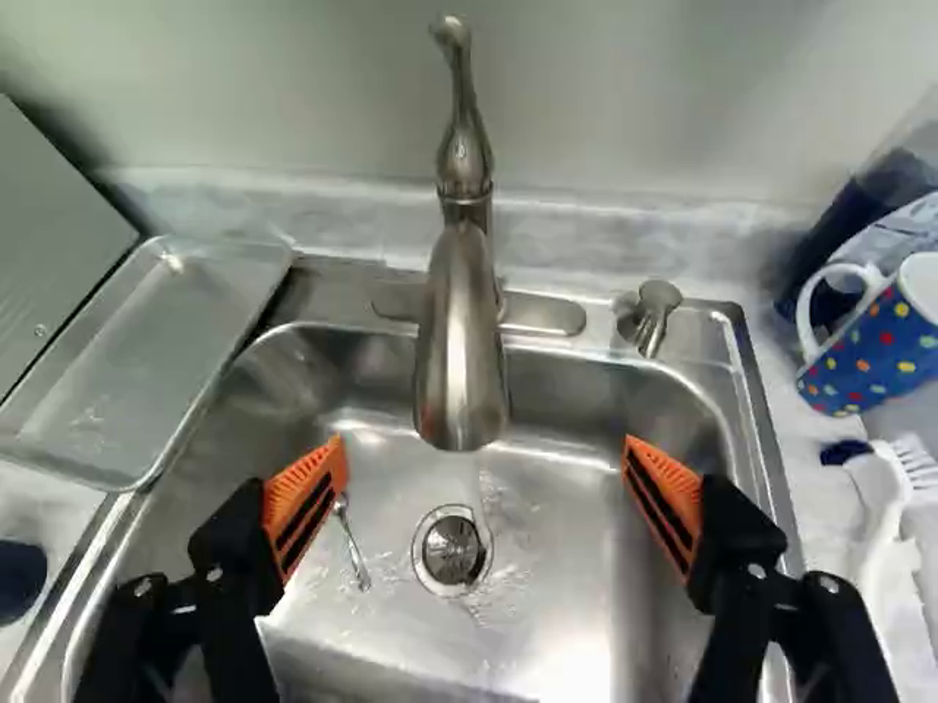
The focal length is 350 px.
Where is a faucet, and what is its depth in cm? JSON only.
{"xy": [460, 388], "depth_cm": 15.5}
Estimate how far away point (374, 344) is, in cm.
40.9
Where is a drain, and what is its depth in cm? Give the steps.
Position in the image: (450, 555)
Opposite edges: (425, 516), (472, 584)
Size in pixels = √((472 − 425)² + (584 − 516)²) = 83 px
Actual size ≈ 10.7 cm
Depth = focal length × actual size / size in pixels = 350 × 10.7 / 83 = 45.1 cm
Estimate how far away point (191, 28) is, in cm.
29.2
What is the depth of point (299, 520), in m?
0.135
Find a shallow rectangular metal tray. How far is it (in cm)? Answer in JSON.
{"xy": [95, 416], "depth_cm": 34.6}
